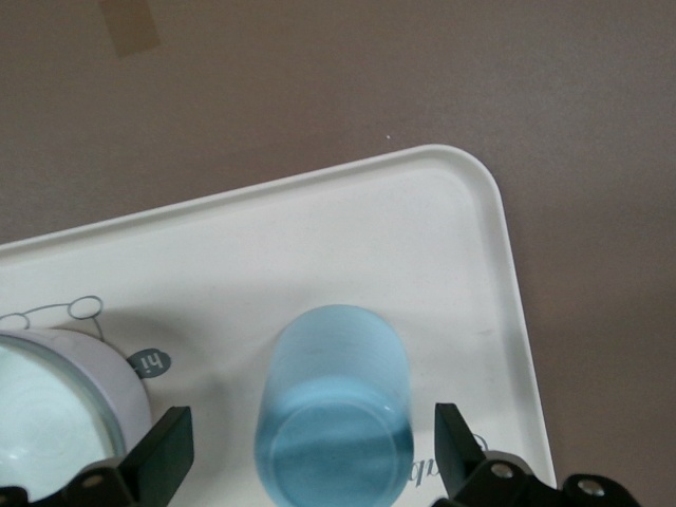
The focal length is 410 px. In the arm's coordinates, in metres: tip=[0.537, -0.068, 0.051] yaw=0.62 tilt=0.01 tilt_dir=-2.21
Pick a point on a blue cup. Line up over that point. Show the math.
Blue cup: at (335, 407)
Where the gripper would land: (315, 412)
Gap right in the image: about 0.009 m
Gap up in the image: about 0.017 m
Image right, in the arm's axes = (cos(yaw), sin(yaw)) = (cos(0.62), sin(0.62)) = (0.814, 0.581)
Image up, in the arm's axes = (-sin(yaw), cos(yaw)) = (-0.581, 0.814)
Move = gap right * image right + gap up * image up = 0.009 * (0.814, 0.581) + 0.017 * (-0.581, 0.814) = (-0.003, 0.019) m
New position = tip + move = (0.537, -0.068) + (-0.003, 0.019) = (0.534, -0.049) m
Distance to move = sqrt((-0.003)^2 + 0.019^2) = 0.019 m
Already lined up (within 0.02 m)? 0.019 < 0.02, so yes
